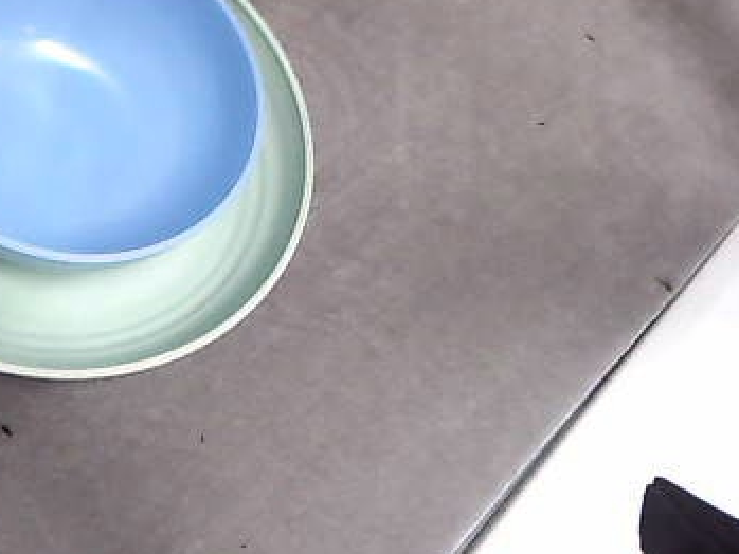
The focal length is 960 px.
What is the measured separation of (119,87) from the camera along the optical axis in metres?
0.41

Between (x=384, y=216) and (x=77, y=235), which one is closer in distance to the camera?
(x=77, y=235)

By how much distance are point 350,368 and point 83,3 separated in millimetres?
195

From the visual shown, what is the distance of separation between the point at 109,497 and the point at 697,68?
415 millimetres

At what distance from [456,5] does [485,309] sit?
19.0cm

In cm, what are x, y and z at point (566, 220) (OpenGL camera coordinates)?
(9.7, 2.8, -48.8)

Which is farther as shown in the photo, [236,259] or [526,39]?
[526,39]

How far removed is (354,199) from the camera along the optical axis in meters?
0.45

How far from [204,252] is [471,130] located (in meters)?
0.17

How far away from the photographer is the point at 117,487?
354 mm

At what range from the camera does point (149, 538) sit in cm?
34.9

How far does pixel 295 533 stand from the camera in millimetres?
367

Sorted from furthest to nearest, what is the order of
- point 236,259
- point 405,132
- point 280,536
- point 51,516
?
1. point 405,132
2. point 236,259
3. point 280,536
4. point 51,516

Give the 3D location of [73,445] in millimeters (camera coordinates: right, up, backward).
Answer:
(-112, -64, -357)

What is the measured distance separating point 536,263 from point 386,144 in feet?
0.30

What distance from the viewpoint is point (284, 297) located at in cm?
41.7

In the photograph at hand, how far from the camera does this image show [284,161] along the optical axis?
0.43 m

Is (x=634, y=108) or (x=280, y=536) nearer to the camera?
(x=280, y=536)

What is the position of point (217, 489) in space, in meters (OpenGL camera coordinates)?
(-0.059, -0.082, -0.366)

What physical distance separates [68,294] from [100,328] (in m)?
0.02

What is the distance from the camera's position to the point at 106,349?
0.37 m

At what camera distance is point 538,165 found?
0.50m

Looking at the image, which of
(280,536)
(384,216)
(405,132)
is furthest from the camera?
(405,132)
